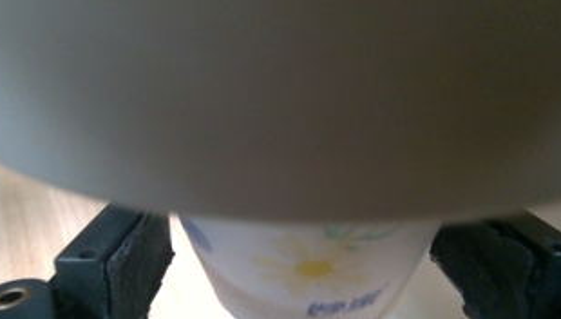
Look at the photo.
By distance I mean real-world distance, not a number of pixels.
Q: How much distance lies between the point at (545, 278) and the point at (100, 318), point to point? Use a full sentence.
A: The distance separating the point at (545, 278) and the point at (100, 318) is roughly 8 centimeters.
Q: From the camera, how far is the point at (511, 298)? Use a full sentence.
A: Relative to the camera, the point at (511, 298) sits at a depth of 7 centimeters.
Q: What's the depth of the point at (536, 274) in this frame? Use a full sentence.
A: Relative to the camera, the point at (536, 274) sits at a depth of 7 centimeters.
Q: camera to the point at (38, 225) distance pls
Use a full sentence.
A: Measured from the camera, the point at (38, 225) is 25 centimeters away.
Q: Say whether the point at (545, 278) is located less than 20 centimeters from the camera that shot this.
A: Yes
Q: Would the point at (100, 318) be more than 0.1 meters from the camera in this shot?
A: No
